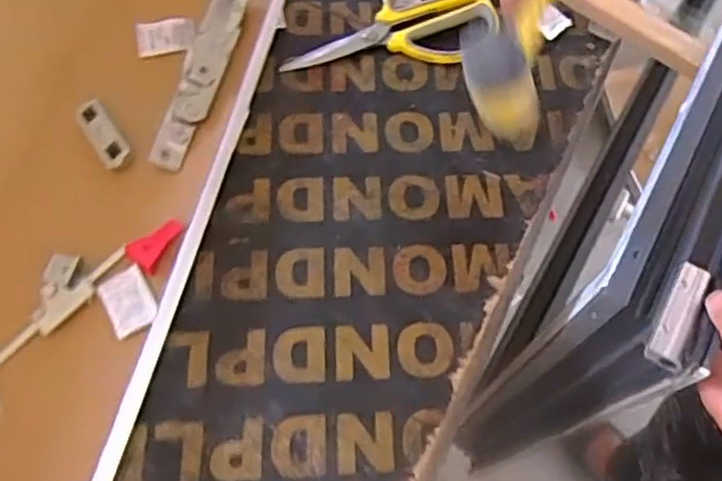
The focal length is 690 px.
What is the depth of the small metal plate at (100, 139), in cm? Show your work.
Opposite edges: (83, 103), (123, 168)
Real span ≈ 5.1 cm
Apparent span = sqrt((123 - 83)^2 + (168 - 103)^2) = 76 px
Distance = focal length * real span / apparent span = 690 * 5.1 / 76 = 46.3 cm
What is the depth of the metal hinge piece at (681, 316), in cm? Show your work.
Opposite edges: (698, 267), (661, 366)
Real span ≈ 5.7 cm
Apparent span = sqrt((698 - 661)^2 + (366 - 267)^2) = 106 px
Distance = focal length * real span / apparent span = 690 * 5.7 / 106 = 37.1 cm
